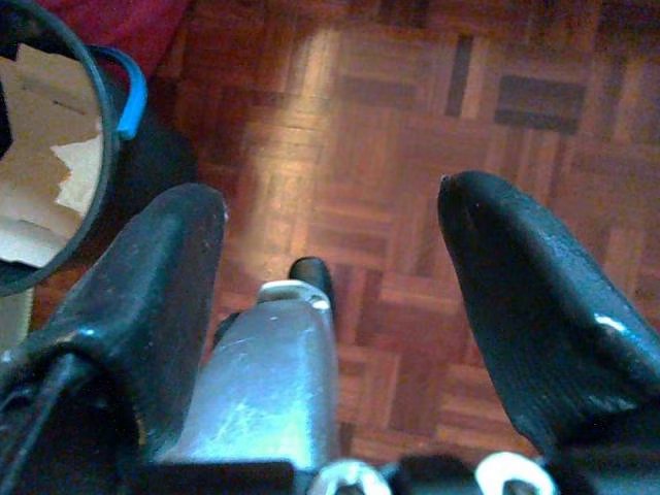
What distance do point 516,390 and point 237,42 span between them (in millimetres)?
690

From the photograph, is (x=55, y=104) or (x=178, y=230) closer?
(x=178, y=230)

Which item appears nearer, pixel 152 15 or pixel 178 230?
pixel 178 230

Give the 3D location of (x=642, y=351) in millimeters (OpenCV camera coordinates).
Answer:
(41, 14, 54)

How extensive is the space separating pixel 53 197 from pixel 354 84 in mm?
451

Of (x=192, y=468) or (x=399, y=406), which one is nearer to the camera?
(x=192, y=468)

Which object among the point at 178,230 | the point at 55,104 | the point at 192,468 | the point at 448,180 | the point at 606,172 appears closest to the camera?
the point at 192,468

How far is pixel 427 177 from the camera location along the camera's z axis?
0.635 metres

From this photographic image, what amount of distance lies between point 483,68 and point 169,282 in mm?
680

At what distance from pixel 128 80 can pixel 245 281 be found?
1.070 feet

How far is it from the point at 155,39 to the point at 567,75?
0.617 m

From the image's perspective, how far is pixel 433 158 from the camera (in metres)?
0.634

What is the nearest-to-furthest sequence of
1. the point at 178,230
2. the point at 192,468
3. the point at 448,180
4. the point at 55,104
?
1. the point at 192,468
2. the point at 178,230
3. the point at 448,180
4. the point at 55,104

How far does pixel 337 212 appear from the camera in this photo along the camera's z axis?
2.107 ft

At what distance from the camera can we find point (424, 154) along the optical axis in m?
0.635

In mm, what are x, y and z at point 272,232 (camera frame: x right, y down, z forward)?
(-88, -16, 649)

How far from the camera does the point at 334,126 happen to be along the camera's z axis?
0.641 metres

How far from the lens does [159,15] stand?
23.03 inches

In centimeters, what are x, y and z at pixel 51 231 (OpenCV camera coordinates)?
(-35.1, -1.4, 52.0)

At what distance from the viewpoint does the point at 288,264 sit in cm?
64.8

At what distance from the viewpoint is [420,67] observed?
2.076 feet

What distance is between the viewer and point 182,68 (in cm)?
65.1

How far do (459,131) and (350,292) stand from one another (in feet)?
0.980
